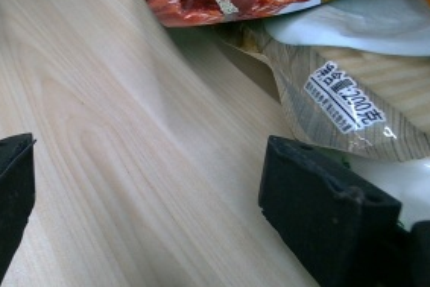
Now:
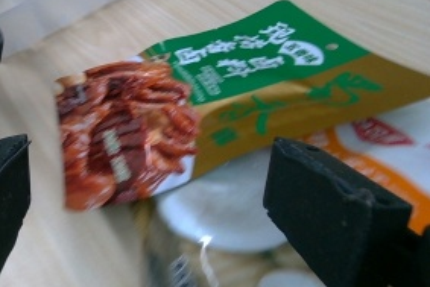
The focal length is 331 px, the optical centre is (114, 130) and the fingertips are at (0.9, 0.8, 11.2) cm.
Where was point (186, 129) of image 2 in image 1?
out of view
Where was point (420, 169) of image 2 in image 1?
out of view
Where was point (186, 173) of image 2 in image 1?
[313, 0]
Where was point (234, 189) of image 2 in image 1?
[369, 20]
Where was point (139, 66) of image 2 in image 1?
out of view
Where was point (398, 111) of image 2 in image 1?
out of view
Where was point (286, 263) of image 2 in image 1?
out of view
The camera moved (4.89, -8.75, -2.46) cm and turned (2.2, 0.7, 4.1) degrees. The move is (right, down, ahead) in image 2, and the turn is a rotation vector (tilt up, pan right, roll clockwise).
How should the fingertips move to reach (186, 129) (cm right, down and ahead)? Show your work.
In image 1: out of view, so can't triangulate
Estimated depth ≈ 21.3 cm
Right of the camera = (x − centre x) × depth ÷ focal length = (186 − 114) × 21.3 ÷ 331 = 4.6 cm
Down from the camera = (y − centre y) × depth ÷ focal length = (129 − 130) × 21.3 ÷ 331 = -0.1 cm
Offset = (right, down, depth) − fingertips = (4.6, -0.1, 21.3) − (0.9, 0.8, 11.2) = (3.7, -0.9, 10.1) cm
Between the fingers? no
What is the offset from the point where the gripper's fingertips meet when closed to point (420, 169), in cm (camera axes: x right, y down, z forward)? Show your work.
In image 1: out of view, so can't triangulate
Estimated depth ≈ 16.8 cm
Right of the camera ≈ 15.7 cm
Down from the camera ≈ 2.0 cm
Offset = (right, down, depth) − fingertips = (15.7, 2.0, 16.8) − (0.9, 0.8, 11.2) = (14.8, 1.2, 5.6) cm
Between the fingers? no
